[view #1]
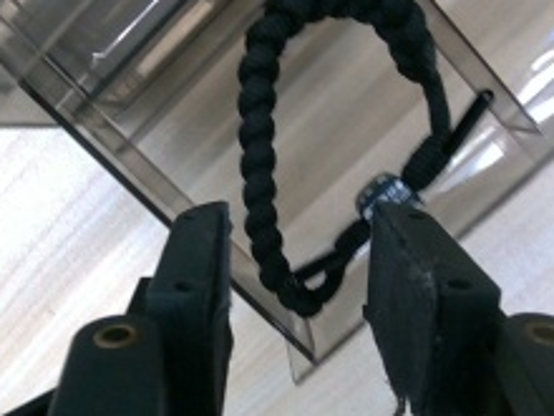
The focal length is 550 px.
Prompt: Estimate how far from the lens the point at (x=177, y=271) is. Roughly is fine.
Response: 8 cm

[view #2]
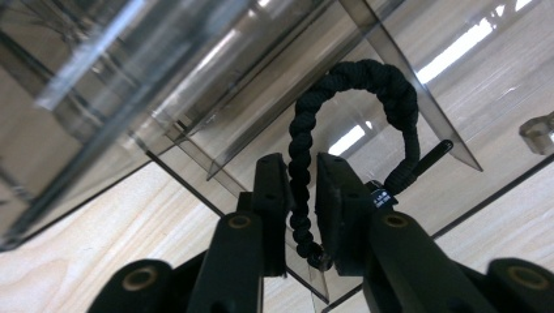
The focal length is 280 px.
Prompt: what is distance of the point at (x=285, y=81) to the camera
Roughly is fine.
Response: 14 cm

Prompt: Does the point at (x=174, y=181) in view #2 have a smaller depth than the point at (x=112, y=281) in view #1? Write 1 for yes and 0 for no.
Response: 1

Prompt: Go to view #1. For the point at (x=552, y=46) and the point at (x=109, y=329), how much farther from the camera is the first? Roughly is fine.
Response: 10 cm

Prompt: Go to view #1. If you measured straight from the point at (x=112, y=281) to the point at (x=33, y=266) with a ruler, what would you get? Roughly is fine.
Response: 3 cm

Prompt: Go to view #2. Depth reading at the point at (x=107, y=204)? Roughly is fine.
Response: 16 cm

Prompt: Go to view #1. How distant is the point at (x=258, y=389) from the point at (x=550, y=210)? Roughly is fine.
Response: 11 cm

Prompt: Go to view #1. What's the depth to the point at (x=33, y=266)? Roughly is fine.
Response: 18 cm

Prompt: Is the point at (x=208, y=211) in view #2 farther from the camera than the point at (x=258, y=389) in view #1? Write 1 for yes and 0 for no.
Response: 0

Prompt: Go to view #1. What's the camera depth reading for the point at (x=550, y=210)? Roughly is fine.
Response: 18 cm

